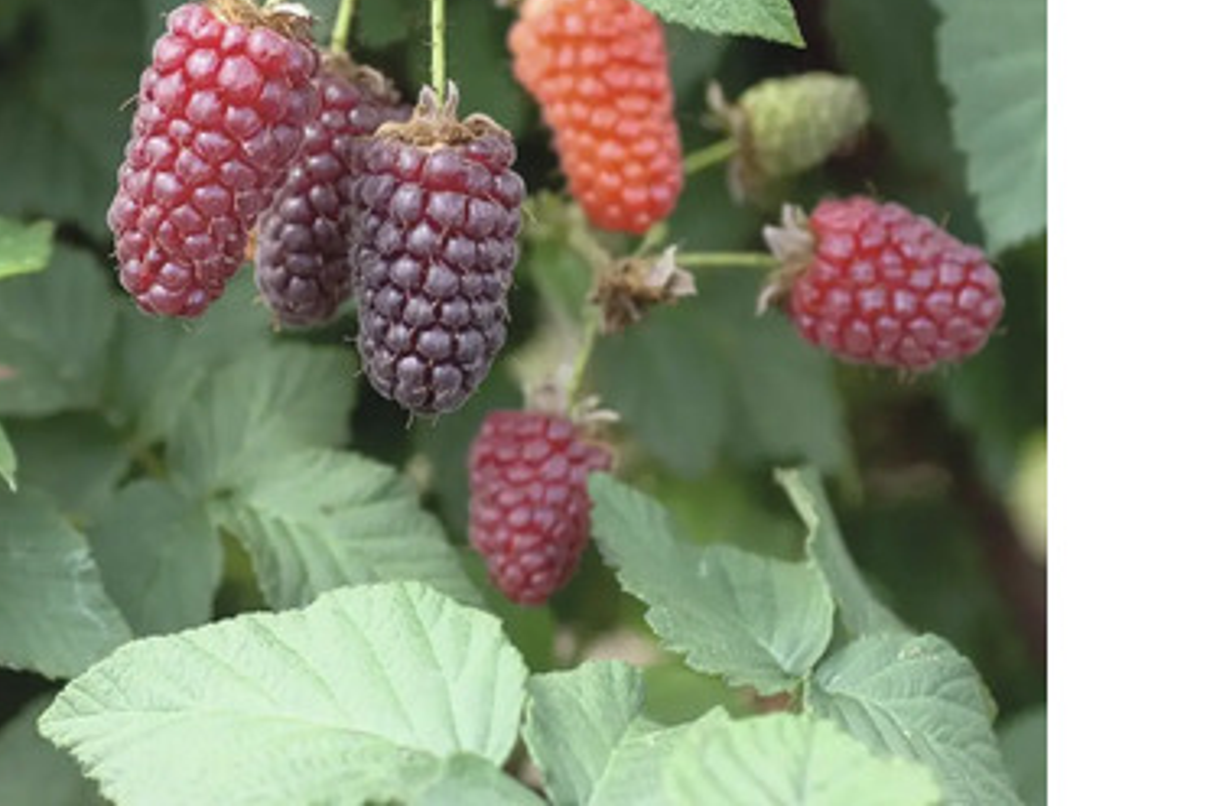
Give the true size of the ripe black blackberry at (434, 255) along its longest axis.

Approx. 38 mm

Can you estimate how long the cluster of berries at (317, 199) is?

Approx. 52 mm

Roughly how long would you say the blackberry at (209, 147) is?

Approx. 38 mm

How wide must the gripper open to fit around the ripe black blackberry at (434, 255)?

Approx. 20 mm

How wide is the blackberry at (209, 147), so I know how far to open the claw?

Approx. 19 mm

